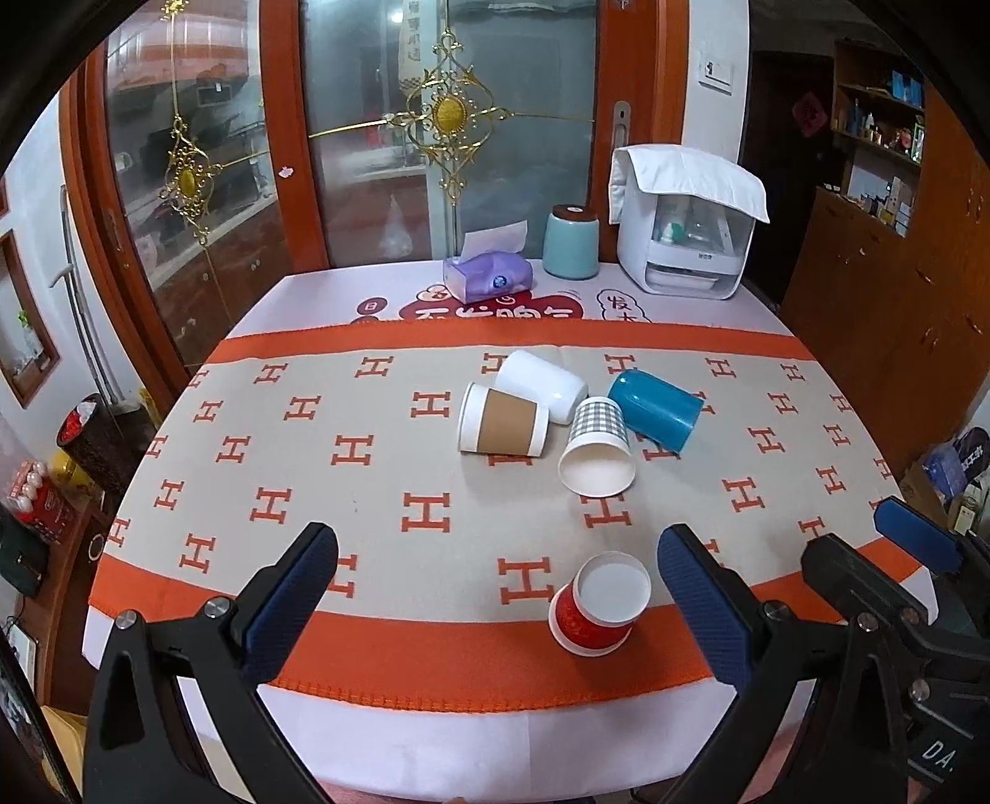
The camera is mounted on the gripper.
Would the purple tissue pack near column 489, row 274 need a longer hook than the white cup near column 524, row 375 to pull it in to the camera? -> yes
Compared with the brown-sleeved paper cup near column 496, row 422, does the purple tissue pack need the focus ring turned more toward infinity? -> yes
